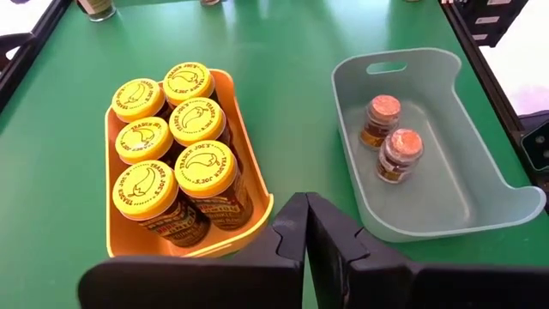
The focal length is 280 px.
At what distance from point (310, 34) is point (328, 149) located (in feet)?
0.743

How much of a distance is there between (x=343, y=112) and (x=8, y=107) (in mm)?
513

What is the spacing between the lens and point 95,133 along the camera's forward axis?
0.392 meters

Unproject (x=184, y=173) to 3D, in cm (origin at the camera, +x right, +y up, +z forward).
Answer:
(-7.2, -1.3, 21.7)

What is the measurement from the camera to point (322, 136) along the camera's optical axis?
1.176 feet

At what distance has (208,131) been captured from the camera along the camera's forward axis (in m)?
0.240

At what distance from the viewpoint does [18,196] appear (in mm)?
349

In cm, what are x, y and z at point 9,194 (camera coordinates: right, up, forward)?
(-34.2, -4.7, 35.2)

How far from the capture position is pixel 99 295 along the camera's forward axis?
0.125 ft

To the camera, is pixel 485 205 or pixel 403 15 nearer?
pixel 485 205

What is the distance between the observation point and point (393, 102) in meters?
0.296

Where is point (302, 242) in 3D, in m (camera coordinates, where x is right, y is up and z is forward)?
(0.006, -0.021, 0.067)

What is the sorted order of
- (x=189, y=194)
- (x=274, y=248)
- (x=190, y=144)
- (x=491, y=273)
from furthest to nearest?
(x=190, y=144)
(x=189, y=194)
(x=274, y=248)
(x=491, y=273)

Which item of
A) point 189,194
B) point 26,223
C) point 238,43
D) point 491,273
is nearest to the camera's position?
point 491,273

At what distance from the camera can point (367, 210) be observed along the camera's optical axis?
227 millimetres

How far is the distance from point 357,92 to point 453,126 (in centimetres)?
11.6

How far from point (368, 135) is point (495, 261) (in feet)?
0.578

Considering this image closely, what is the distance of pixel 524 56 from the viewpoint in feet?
4.394

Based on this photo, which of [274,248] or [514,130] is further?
[514,130]

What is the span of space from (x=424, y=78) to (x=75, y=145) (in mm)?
470

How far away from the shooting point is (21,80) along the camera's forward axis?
0.460 metres

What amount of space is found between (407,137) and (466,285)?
10.38 inches

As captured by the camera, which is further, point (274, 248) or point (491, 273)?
point (274, 248)
